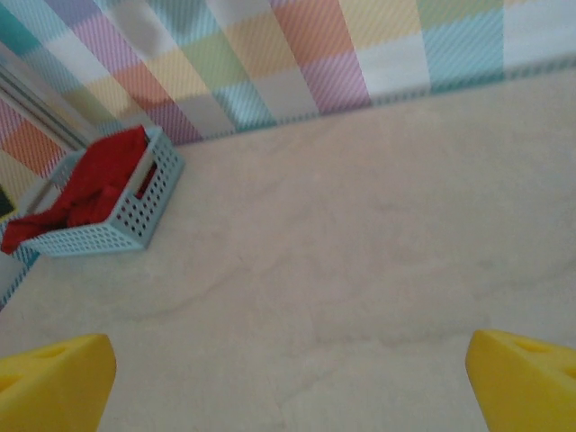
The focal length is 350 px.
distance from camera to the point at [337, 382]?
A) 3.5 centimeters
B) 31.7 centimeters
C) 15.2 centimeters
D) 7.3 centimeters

B)

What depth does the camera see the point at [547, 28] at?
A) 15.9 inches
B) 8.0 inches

A)

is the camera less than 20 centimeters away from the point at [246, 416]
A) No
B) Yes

A)

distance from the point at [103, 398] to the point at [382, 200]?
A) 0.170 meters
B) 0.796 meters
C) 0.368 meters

C)

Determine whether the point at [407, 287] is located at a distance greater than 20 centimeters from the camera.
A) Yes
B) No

A)

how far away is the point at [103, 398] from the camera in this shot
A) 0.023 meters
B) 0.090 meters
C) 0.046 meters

B)

